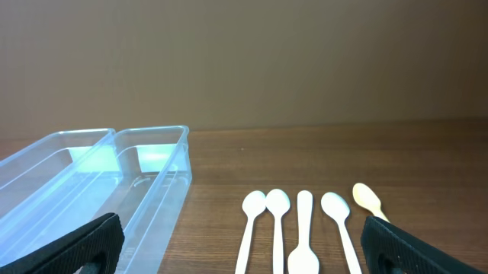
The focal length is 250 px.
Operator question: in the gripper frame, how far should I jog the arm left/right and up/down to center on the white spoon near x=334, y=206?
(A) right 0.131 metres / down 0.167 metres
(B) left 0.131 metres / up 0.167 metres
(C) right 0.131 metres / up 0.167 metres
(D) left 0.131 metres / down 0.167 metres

(A) right 0.131 metres / down 0.167 metres

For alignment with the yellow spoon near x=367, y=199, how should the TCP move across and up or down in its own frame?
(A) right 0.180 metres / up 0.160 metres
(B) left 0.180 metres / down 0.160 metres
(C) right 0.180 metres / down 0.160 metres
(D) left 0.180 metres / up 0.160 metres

(C) right 0.180 metres / down 0.160 metres

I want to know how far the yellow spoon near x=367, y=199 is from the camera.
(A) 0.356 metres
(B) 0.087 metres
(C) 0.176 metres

(A) 0.356 metres

